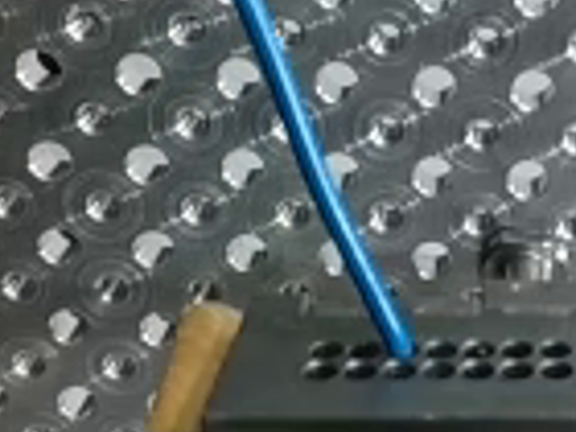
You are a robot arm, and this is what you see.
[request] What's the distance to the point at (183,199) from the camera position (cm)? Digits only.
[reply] 26.8
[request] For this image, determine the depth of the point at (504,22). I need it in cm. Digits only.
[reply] 24.0
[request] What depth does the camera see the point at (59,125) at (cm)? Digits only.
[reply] 26.5
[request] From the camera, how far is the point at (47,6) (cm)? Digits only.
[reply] 25.4
